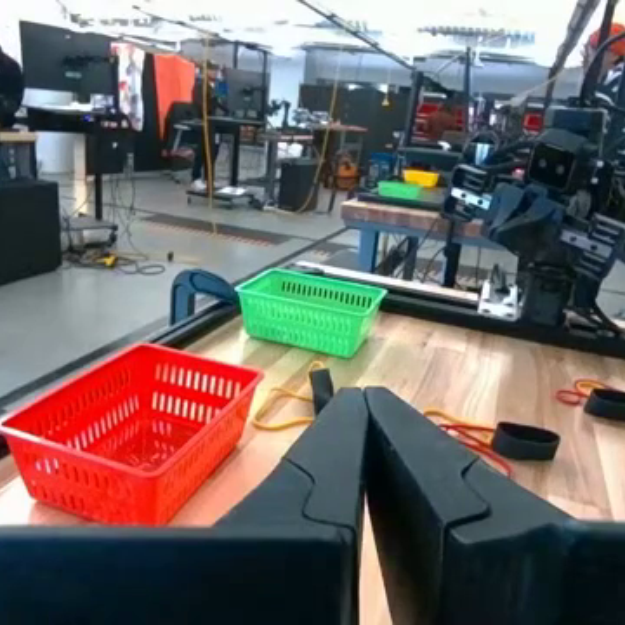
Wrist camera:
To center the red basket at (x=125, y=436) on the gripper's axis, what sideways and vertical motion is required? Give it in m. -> left: 0.157, then down: 0.177
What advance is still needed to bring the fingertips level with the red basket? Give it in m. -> 0.275
